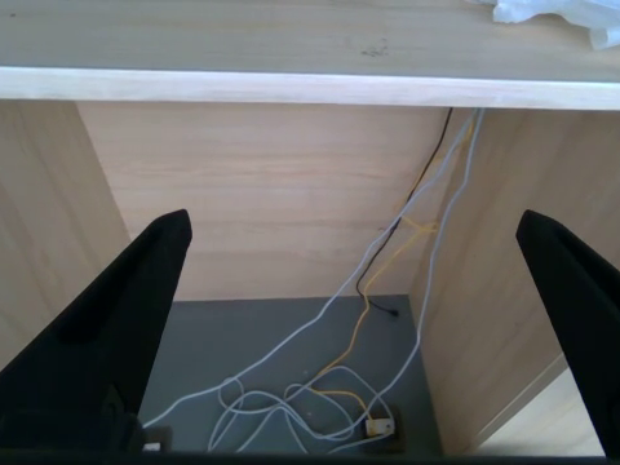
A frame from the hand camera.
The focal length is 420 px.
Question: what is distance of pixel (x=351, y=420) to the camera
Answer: 1.05 m

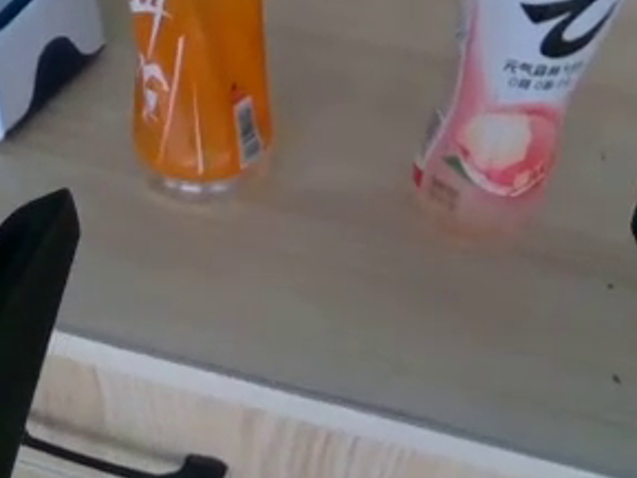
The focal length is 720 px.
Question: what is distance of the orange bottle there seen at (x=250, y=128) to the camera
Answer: 0.35 m

